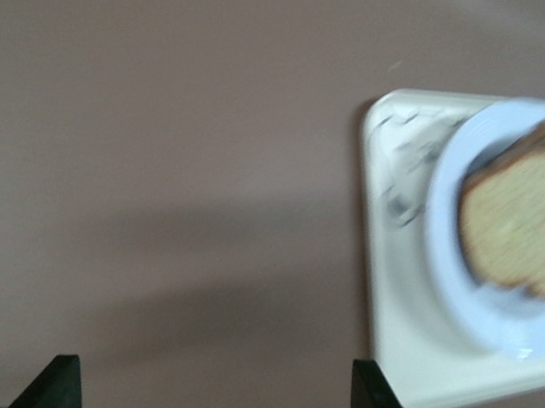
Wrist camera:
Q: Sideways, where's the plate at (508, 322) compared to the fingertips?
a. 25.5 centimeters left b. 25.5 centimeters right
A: b
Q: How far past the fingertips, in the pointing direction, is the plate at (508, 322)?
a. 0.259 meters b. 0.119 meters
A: a
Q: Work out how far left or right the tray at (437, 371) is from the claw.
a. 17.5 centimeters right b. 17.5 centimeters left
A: a
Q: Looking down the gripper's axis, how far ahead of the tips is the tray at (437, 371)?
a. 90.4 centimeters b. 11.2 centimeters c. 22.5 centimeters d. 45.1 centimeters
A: c
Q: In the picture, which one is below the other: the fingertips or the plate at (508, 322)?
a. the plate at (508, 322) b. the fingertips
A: b
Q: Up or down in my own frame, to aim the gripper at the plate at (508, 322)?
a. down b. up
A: a
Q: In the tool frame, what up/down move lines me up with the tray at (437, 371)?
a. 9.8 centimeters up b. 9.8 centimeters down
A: b
